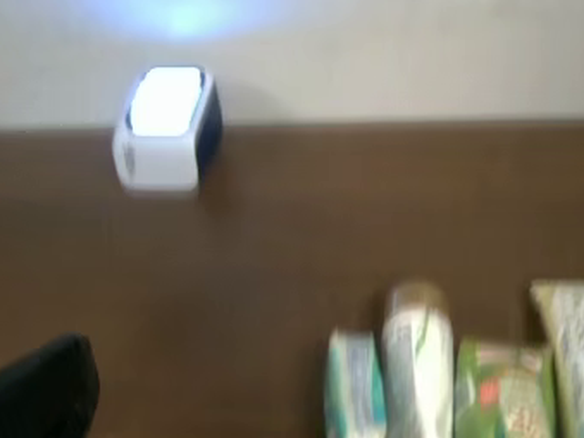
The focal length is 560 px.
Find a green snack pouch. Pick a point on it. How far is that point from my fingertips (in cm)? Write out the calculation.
Where the fingertips would meet: at (364, 365), depth ~ 9.5 cm
Green snack pouch: at (505, 375), depth ~ 33.5 cm
Forward = object depth - fingertip depth = 33.5 - 9.5 = 24.0 cm
Right of the fingertips ~ 8.5 cm
Down from the fingertips ~ 9.4 cm
Straight-line distance = sqrt(forward**2 + right**2 + down**2) = sqrt(24.0**2 + 8.5**2 + 9.4**2) = 27.1 cm
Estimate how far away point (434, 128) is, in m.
0.678
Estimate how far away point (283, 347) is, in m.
0.421
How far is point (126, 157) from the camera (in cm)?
57.6
